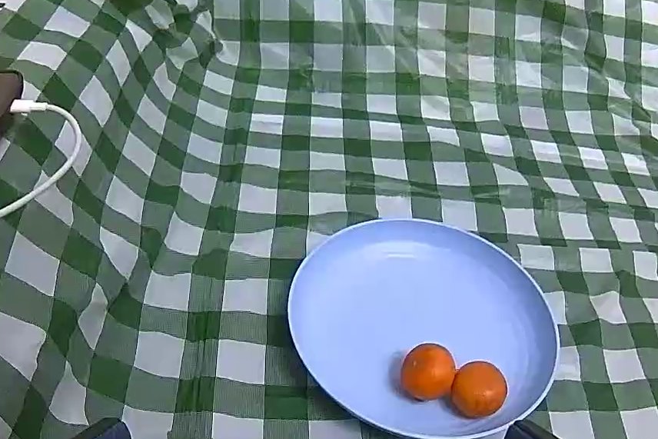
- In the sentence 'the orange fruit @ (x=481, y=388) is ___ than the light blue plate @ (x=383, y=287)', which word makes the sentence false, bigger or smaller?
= bigger
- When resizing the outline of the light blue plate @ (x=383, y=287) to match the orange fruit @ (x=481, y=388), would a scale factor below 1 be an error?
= no
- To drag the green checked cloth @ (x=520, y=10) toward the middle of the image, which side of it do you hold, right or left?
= left
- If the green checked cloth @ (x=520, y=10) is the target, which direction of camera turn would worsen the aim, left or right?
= left
